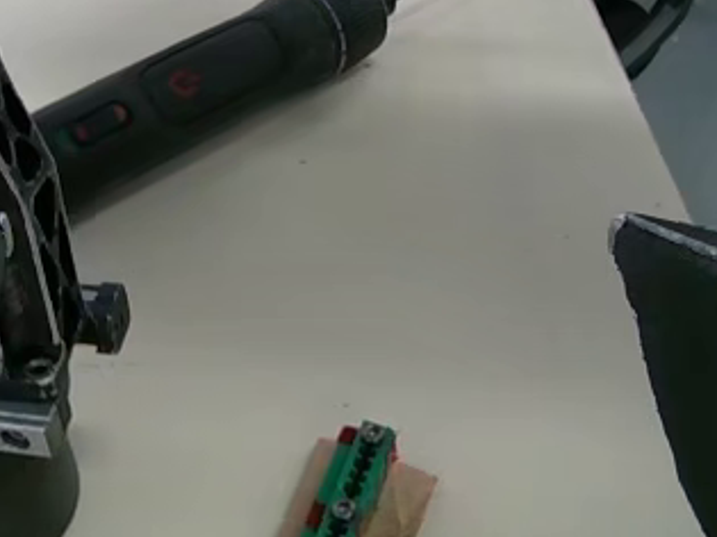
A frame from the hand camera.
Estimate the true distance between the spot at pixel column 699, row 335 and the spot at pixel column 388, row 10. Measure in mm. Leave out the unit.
294
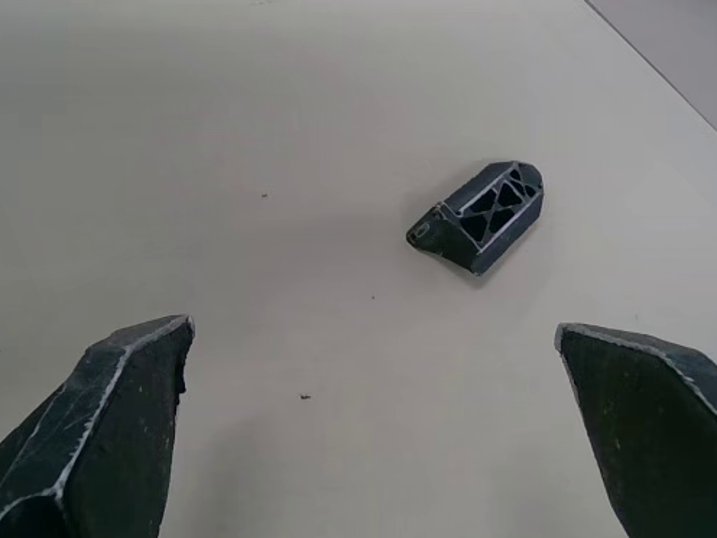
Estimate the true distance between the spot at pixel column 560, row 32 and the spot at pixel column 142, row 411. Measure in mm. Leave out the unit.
315
